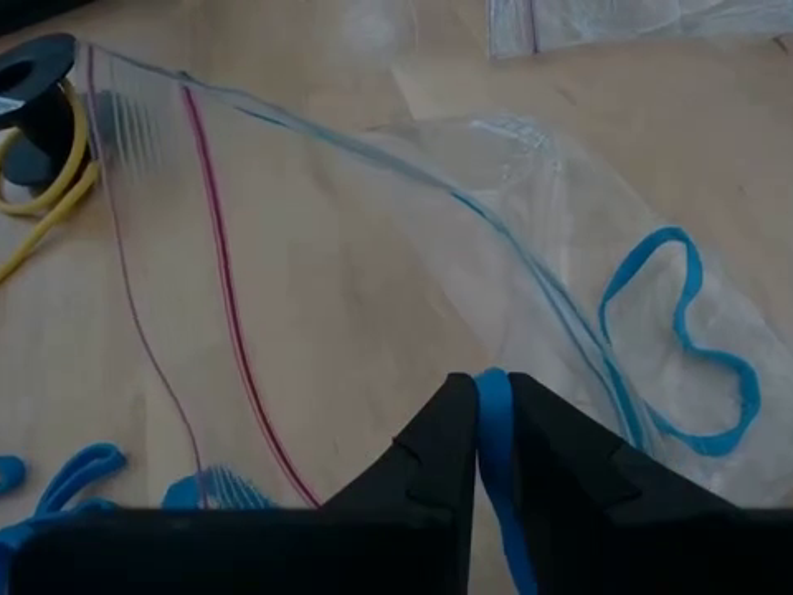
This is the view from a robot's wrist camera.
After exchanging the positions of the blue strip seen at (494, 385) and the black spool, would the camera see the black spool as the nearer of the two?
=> yes
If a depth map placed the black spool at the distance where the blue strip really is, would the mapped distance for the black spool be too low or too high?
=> too low
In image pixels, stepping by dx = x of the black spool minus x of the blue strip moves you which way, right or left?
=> left
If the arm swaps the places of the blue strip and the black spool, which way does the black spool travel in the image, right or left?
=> right
